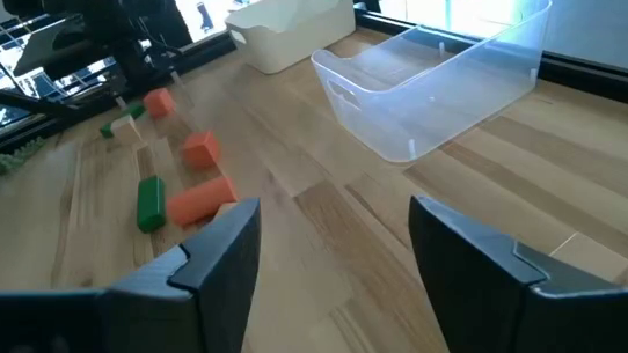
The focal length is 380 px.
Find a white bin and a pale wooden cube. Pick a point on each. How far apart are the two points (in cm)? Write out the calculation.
White bin: at (267, 43), depth ≈ 57.0 cm
Pale wooden cube: at (125, 132), depth ≈ 54.6 cm
Offset across the image ≈ 24.5 cm
Depth offset = 57.0 - 54.6 = 2.4 cm
Distance = √(offset across the image² + depth offset²) = √(24.5² + 2.4²) = 24.6 cm
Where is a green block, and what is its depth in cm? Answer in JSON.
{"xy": [151, 191], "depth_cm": 39.4}
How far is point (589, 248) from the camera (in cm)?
23.3
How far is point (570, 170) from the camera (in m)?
0.29
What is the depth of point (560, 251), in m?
0.24
